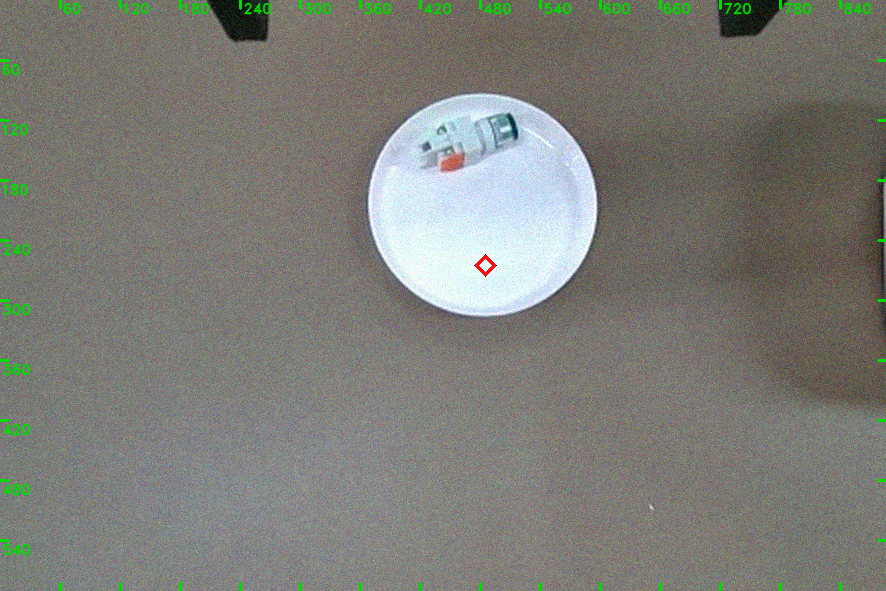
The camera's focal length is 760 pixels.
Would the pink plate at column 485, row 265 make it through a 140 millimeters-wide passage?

Nope.

